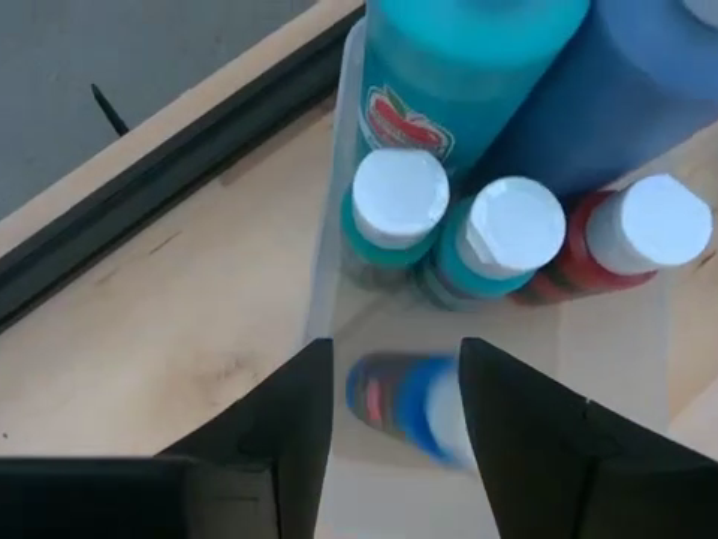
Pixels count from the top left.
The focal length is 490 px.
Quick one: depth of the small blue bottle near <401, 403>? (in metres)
0.172

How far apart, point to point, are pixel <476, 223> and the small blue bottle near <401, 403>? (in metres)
0.073

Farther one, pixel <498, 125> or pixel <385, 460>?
pixel <385, 460>

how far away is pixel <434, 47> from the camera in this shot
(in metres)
0.105

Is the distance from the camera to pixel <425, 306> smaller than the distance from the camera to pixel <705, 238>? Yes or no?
no

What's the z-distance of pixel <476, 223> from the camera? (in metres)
0.134

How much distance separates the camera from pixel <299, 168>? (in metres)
0.238

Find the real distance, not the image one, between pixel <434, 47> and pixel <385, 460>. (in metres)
0.177

